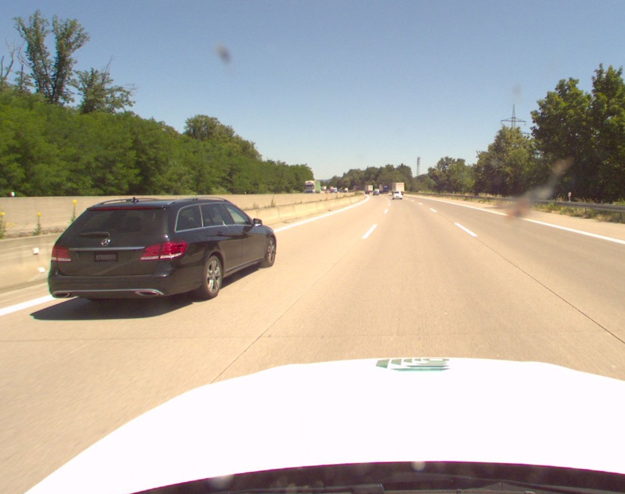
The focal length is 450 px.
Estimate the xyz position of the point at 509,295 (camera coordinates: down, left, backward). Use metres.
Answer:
(0.72, -2.88, -6.31)

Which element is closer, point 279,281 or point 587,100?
point 279,281

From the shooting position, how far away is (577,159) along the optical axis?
32.4 meters

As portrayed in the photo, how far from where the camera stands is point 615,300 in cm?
547

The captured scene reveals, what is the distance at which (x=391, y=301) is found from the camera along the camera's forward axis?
6289 millimetres

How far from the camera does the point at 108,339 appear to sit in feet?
16.8

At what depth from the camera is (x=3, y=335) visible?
4.32 metres

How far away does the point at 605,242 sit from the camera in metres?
11.0

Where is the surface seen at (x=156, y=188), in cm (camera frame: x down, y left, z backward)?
(-700, 1736, -5711)

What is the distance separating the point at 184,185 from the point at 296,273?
205 ft

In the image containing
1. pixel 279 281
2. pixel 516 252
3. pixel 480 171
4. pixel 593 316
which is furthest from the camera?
pixel 480 171

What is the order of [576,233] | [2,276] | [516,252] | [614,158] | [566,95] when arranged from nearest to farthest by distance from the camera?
[2,276] → [516,252] → [576,233] → [614,158] → [566,95]

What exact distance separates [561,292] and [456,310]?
6.18 ft

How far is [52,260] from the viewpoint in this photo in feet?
14.8

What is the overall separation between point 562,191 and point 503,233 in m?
32.7

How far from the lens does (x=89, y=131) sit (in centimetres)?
4973

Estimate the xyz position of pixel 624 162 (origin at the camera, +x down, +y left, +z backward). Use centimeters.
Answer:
(-568, -2192, -2772)

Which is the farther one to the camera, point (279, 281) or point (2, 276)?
point (279, 281)

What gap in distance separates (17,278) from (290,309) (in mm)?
2937

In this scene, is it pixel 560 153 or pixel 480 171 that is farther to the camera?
pixel 480 171

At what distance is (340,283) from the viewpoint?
306 inches

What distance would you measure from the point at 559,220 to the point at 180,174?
186ft

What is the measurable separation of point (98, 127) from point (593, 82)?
46.3 meters
